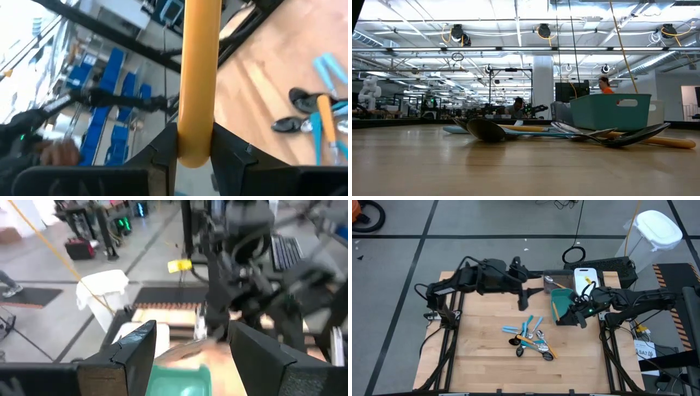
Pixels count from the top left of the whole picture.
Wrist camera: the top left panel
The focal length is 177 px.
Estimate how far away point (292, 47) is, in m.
0.471
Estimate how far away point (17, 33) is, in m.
3.350
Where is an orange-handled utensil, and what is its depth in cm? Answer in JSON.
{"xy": [198, 70], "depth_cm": 8.6}
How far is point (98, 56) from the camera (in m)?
3.830
